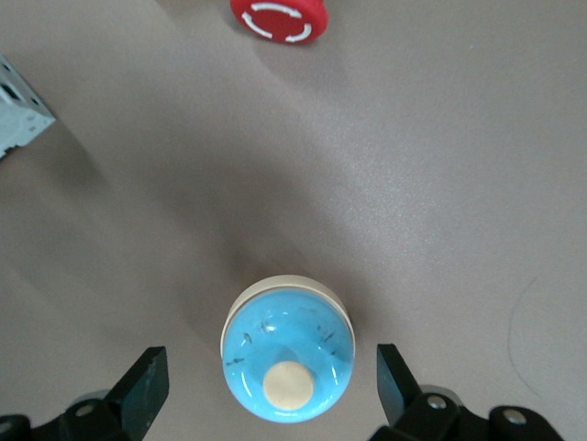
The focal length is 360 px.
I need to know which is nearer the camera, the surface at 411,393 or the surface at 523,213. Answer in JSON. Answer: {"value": "surface at 411,393"}
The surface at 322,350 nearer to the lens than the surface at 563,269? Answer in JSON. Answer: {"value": true}
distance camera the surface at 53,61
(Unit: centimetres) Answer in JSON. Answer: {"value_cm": 16}
